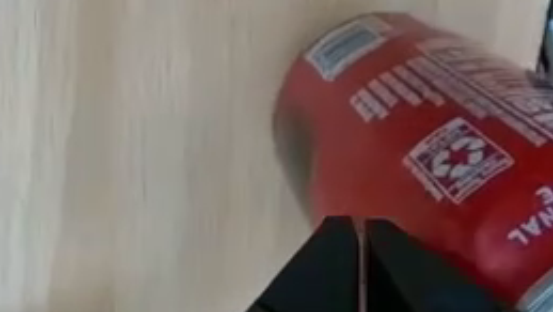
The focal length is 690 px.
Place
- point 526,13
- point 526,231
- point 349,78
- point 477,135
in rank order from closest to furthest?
point 526,231
point 477,135
point 349,78
point 526,13

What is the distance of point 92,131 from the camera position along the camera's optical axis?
21.4 centimetres

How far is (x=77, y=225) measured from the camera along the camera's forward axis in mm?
223

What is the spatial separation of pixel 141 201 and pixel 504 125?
130 mm

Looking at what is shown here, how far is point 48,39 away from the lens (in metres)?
0.199

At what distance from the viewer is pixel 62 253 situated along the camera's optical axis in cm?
22.4

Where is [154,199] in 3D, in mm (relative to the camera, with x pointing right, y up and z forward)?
(-39, -14, 227)

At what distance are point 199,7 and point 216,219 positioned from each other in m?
0.072

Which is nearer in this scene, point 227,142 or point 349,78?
point 349,78

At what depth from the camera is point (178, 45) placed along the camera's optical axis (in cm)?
20.9

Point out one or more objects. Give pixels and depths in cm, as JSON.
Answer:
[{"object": "red canned beverage", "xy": [513, 199], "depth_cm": 11.6}]

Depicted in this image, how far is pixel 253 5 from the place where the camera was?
20.6 centimetres

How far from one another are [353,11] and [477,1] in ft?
0.131

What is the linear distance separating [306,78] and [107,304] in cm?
10.3

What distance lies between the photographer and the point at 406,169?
13.9 cm

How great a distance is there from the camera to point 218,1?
0.204 m

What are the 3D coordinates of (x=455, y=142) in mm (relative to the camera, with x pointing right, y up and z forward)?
(35, 3, 136)

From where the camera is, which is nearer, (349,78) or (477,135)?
(477,135)
